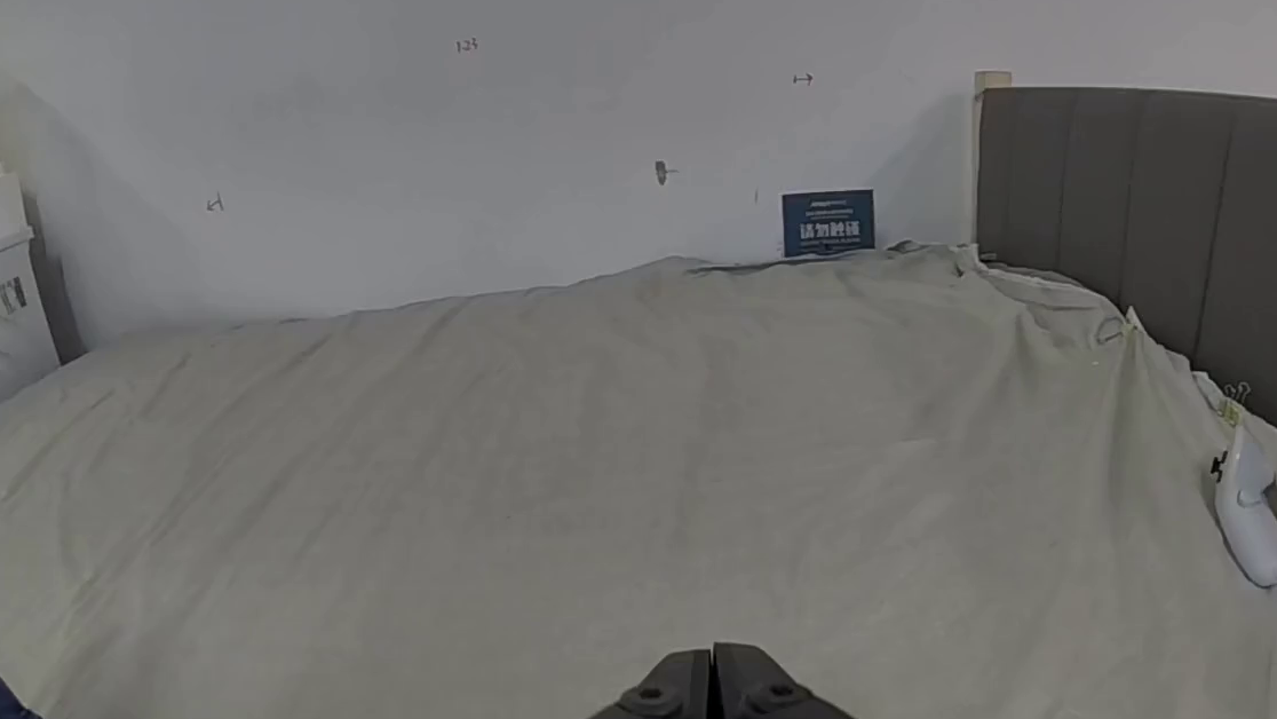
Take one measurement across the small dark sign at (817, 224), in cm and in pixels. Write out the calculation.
Real size ~ 17.5 cm
Edges: (783, 226), (872, 221)
Apparent size = sqrt((872 - 783)**2 + (226 - 221)**2) = 89 px
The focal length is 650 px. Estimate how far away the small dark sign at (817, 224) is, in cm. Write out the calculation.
Distance from the camera = focal length * real size / apparent size = 650 * 17.5 / 89 = 127.8 cm
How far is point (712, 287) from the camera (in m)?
0.999
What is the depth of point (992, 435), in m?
0.515
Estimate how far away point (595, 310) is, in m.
0.937
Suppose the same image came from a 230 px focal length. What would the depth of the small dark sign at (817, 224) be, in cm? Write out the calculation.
Distance from the camera = focal length * real size / apparent size = 230 * 17.5 / 89 = 45.2 cm
